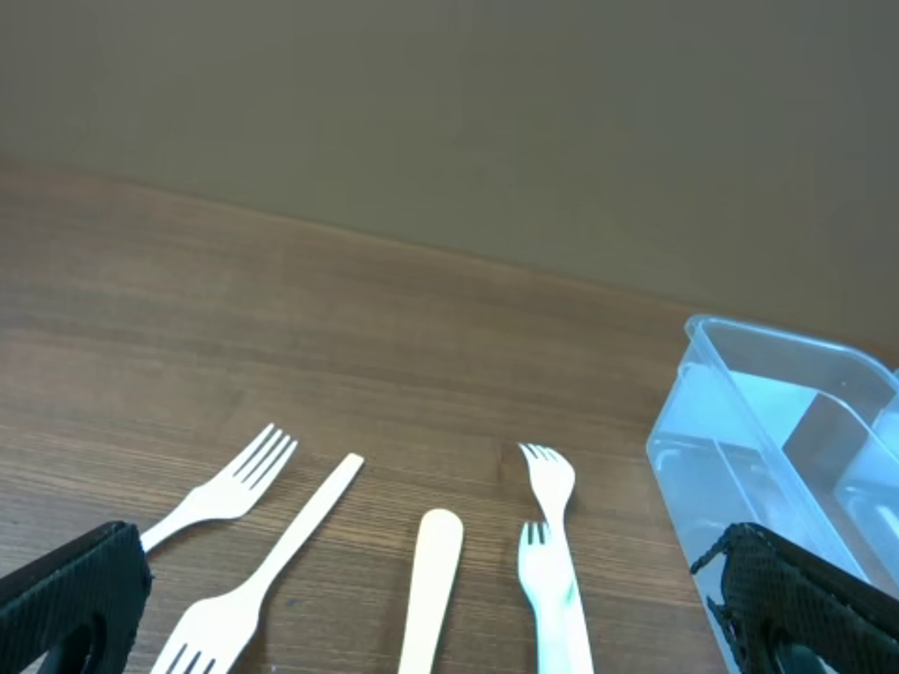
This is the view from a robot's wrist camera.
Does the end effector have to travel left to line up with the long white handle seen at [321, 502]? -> Yes.
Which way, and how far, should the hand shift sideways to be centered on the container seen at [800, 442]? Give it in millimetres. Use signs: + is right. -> 250
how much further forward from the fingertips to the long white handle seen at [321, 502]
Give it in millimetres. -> 173
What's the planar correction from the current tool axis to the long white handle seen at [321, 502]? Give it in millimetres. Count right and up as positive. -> [-60, -141]
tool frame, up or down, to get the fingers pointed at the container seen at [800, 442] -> down
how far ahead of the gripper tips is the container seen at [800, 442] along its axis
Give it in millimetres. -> 271
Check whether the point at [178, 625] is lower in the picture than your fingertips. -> Yes.
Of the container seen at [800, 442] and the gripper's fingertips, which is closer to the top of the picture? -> The container seen at [800, 442].
